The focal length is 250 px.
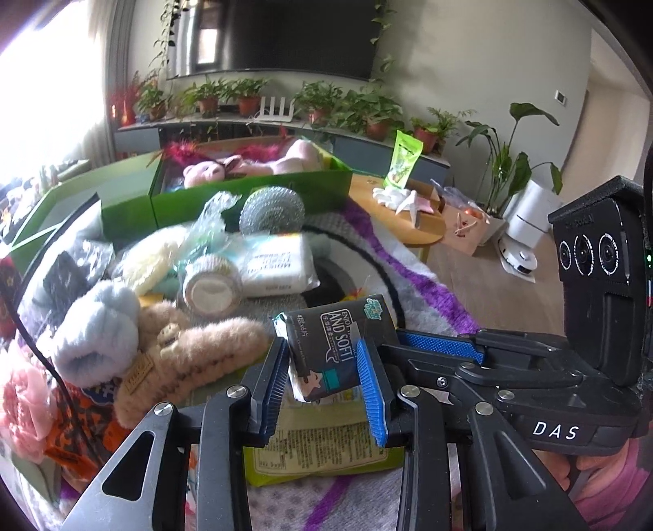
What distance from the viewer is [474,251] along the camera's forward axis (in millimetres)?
1315

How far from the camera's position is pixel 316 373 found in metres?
0.113

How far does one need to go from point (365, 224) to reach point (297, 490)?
0.327 meters

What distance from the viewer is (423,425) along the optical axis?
2.39 inches

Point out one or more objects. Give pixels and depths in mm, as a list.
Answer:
- wipes pack (274,265): 196 mm
- steel scourer (272,210): 257 mm
- dark tissue pack (327,351): 119 mm
- tape roll (210,290): 152 mm

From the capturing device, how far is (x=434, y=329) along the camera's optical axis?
0.245 meters

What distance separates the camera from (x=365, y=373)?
0.097m

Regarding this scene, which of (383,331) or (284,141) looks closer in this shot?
(383,331)

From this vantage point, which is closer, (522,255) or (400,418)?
(400,418)

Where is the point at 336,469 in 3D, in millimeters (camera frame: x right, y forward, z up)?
(7, 131, -126)

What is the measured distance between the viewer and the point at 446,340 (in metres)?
0.129

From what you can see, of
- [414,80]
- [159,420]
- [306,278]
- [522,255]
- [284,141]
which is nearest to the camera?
[159,420]

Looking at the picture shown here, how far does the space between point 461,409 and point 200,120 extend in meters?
1.935

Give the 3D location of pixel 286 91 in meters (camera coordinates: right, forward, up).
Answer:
(-0.255, 1.317, 1.240)

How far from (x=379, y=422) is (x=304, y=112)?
61.87 inches

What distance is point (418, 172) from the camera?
4.216 ft

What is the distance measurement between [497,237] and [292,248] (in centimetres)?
176.5

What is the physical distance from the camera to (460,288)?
1111 millimetres
